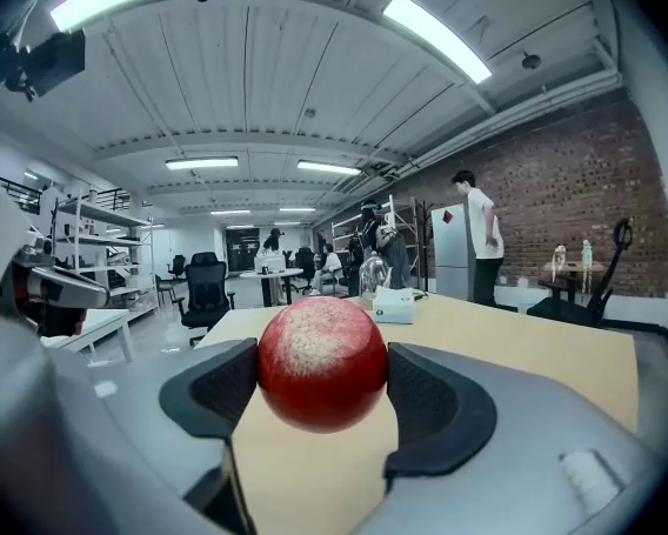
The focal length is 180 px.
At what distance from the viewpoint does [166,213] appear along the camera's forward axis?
13.399ft

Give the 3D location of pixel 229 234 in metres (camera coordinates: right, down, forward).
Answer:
(-3.210, -0.999, 4.898)

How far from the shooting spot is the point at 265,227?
5202mm

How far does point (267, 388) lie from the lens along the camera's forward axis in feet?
0.24

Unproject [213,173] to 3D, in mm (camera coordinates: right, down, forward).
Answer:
(-2546, -1989, 2996)

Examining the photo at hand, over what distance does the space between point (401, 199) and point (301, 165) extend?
2.25 m

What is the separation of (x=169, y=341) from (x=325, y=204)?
4.97m

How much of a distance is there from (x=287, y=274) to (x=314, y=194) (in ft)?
11.41

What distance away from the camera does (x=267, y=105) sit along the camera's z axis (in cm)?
157.7

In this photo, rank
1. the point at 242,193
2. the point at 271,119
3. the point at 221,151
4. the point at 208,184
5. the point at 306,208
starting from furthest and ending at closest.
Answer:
the point at 306,208, the point at 242,193, the point at 208,184, the point at 221,151, the point at 271,119

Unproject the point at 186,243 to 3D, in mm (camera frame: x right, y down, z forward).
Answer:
(-4755, -713, 4635)

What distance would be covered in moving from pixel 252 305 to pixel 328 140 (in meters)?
3.24

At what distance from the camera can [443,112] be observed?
175.7cm

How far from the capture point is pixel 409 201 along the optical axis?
3.41m

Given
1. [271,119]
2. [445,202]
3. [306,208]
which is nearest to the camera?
[271,119]

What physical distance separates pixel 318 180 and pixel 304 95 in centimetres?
265.7

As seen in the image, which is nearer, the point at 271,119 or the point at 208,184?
the point at 271,119

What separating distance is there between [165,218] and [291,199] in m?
4.22

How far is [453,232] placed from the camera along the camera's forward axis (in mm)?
2141

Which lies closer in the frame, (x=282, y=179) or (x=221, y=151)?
(x=221, y=151)

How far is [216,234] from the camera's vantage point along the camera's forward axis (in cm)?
492.9

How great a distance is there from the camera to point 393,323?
1.815 feet

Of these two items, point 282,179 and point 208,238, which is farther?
point 208,238
